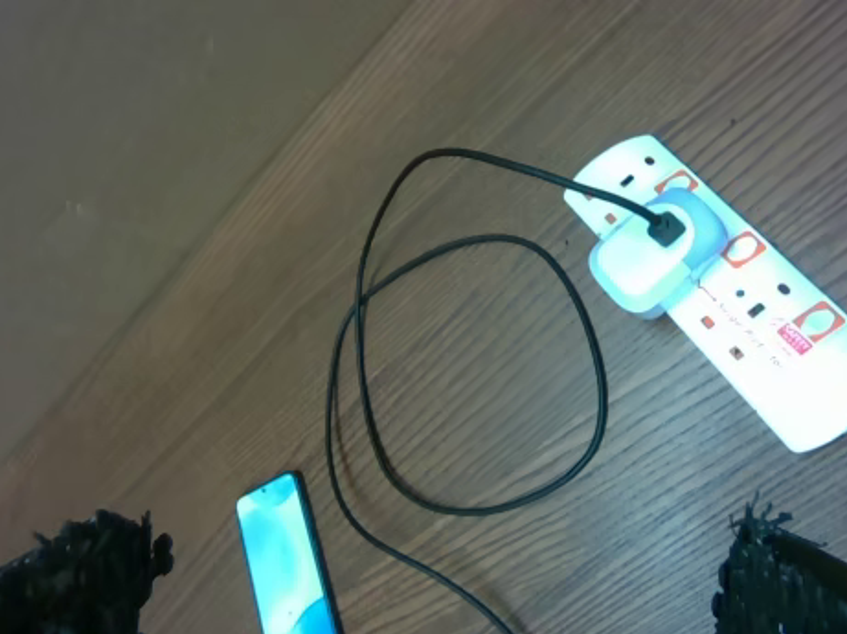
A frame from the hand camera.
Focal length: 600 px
**Next target the phone @ (283,550): what gripper-frame move gets the fingertips there?**
13.0 centimeters left, 29.0 centimeters down, 28.8 centimeters forward

